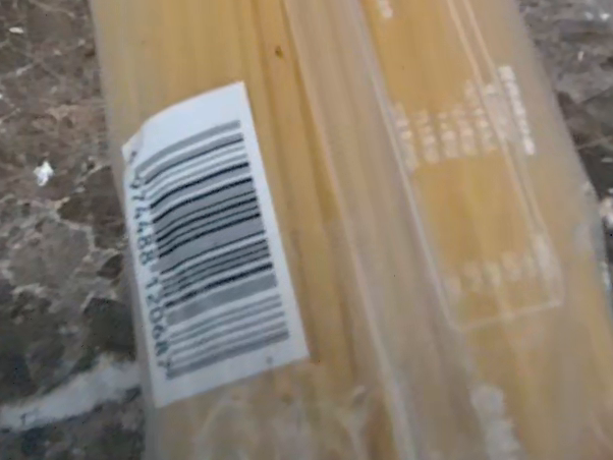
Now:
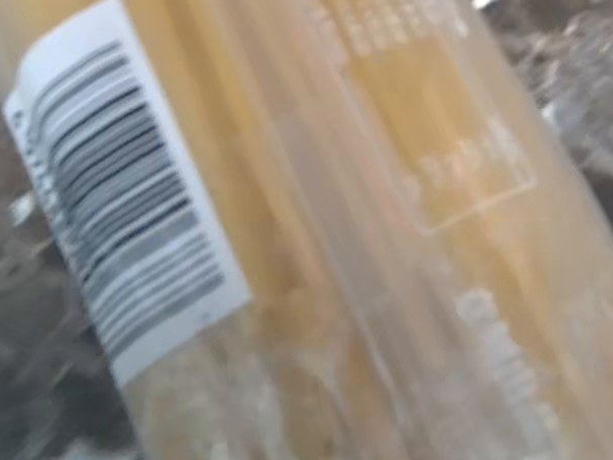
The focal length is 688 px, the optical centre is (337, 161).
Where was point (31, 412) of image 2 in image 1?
[64, 335]
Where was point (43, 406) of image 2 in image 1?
[74, 329]
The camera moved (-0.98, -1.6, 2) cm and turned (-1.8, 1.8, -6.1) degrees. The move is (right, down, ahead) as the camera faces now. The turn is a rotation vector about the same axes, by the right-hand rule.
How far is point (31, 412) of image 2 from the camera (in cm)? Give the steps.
Same point in image 1: (64, 335)
Lens distortion: small, but non-square pixels can throw off triangulation
Depth by eye ≈ 10.6 cm
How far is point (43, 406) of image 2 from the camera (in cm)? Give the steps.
Same point in image 1: (74, 329)
Lens distortion: small, but non-square pixels can throw off triangulation
Depth by eye ≈ 10.6 cm
